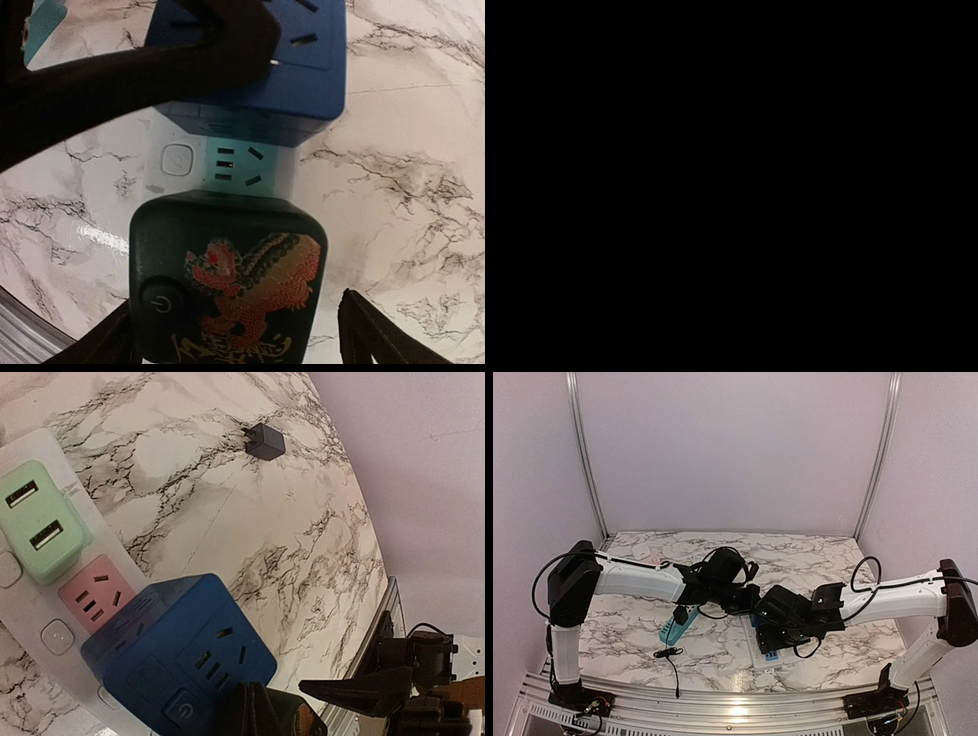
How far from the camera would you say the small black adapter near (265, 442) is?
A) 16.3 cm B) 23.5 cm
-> B) 23.5 cm
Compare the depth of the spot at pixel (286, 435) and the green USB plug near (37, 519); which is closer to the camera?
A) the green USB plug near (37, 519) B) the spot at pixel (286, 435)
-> A) the green USB plug near (37, 519)
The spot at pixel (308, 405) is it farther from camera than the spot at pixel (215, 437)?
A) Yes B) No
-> A) Yes
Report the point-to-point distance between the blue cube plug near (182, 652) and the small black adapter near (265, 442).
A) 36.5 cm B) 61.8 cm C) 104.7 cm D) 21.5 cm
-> D) 21.5 cm
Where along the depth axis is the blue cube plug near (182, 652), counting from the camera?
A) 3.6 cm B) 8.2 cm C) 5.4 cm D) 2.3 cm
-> B) 8.2 cm
